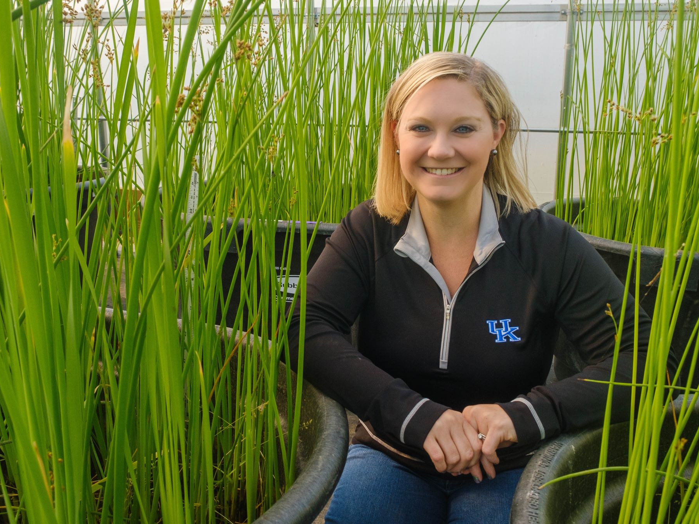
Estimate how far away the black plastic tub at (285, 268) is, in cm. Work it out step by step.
Opposite edges: (221, 226), (336, 226)
Physical size ≈ 27.9 cm
Apparent size = 336 - 221 = 115 px
Focal length ≈ 630 px
Distance from the camera = focal length × physical size / apparent size = 630 × 27.9 / 115 = 152.8 cm
